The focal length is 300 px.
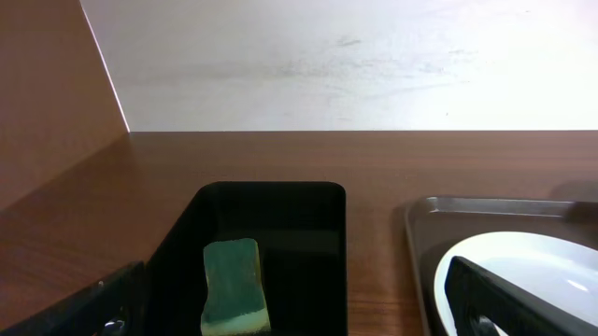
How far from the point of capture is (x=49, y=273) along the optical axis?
339 mm

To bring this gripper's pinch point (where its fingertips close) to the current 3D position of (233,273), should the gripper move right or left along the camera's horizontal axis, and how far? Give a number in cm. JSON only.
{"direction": "left", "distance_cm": 6.1}

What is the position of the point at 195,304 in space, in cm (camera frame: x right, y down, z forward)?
(-10.0, 13.0, 28.8)

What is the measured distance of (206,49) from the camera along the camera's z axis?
0.59m

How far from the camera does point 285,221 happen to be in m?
0.38

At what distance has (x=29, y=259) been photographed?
0.36 metres

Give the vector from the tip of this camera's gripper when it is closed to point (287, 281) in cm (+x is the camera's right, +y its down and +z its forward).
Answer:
(-1.2, 8.0, 20.9)

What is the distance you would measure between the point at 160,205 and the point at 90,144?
319 millimetres

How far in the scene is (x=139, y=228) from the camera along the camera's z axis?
39.9cm

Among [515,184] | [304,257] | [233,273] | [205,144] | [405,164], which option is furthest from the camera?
[205,144]

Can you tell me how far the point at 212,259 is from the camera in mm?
293

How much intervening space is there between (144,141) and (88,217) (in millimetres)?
277

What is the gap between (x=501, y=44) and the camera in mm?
495

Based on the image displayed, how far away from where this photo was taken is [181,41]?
59.7 centimetres

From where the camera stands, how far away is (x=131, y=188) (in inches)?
19.37

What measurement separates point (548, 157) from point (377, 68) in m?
0.31

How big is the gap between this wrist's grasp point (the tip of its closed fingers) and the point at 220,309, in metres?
0.18

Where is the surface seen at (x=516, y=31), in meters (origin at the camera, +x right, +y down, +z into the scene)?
(0.346, -0.221, 0.482)

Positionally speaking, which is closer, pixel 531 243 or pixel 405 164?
pixel 531 243

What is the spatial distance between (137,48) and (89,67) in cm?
11.2

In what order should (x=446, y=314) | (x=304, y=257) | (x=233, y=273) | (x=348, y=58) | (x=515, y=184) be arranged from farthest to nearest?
(x=348, y=58)
(x=515, y=184)
(x=304, y=257)
(x=233, y=273)
(x=446, y=314)

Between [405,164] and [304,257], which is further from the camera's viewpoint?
[405,164]

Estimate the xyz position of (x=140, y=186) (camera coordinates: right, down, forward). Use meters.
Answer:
(-0.263, 0.029, 0.495)

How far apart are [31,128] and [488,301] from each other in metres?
0.68

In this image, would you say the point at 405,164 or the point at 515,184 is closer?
the point at 515,184

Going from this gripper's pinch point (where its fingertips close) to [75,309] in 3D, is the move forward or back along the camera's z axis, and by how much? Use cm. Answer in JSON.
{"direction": "back", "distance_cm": 3.0}

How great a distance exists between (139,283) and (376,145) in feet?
1.66
